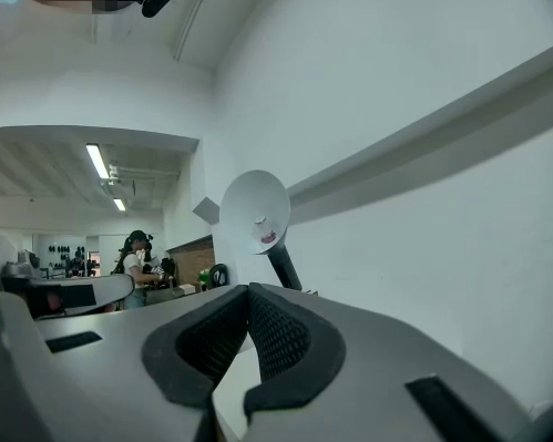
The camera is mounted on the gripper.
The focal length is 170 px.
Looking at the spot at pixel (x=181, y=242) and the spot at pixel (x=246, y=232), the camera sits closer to the spot at pixel (x=246, y=232).
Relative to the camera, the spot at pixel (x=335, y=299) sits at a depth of 75 centimeters.
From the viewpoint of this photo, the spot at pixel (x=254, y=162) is 89 centimeters away.
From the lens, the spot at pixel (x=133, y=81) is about 78 centimeters away.
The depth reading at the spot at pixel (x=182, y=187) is 267 centimeters.
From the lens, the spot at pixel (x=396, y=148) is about 51 centimeters away.
